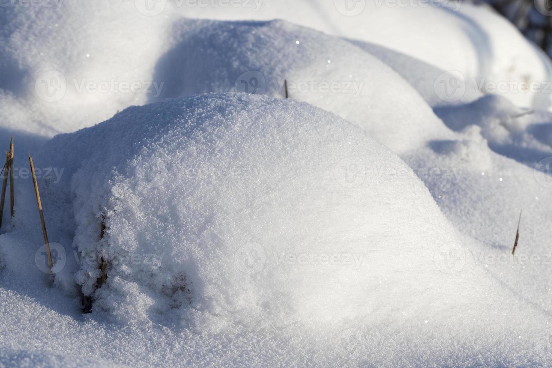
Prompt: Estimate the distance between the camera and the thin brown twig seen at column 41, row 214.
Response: roughly 32.6 inches

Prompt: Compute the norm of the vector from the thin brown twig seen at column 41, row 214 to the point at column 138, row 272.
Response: roughly 5.2 inches

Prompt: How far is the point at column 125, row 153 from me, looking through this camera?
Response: roughly 33.0 inches

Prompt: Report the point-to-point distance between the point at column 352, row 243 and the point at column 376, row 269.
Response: roughly 1.5 inches

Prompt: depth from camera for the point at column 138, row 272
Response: roughly 31.1 inches

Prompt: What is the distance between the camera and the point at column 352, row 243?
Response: roughly 31.9 inches

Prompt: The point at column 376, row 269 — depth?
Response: roughly 32.2 inches

